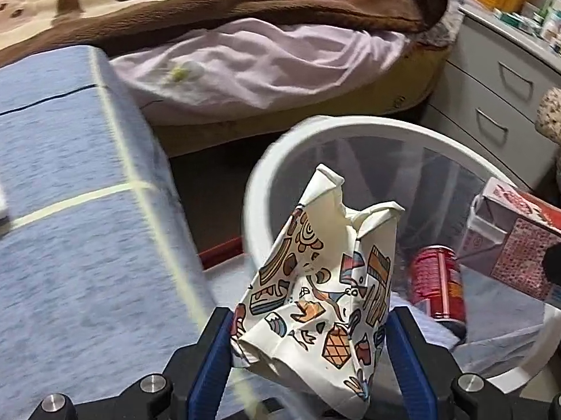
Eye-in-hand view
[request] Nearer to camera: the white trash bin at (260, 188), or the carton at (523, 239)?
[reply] The carton.
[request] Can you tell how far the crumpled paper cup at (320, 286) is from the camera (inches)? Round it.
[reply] About 4 inches.
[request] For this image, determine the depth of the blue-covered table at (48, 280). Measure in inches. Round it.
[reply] About 6 inches.
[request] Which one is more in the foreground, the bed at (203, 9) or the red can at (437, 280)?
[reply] The red can.
